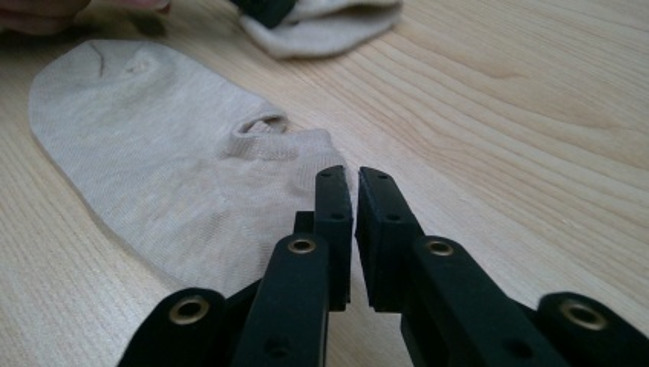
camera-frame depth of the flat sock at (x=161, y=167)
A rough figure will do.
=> 0.14m
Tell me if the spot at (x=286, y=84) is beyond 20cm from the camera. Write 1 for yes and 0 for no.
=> 0
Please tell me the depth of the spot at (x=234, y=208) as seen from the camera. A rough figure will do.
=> 0.12m
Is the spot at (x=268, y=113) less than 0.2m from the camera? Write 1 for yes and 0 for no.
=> 1
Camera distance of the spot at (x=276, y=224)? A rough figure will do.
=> 0.12m
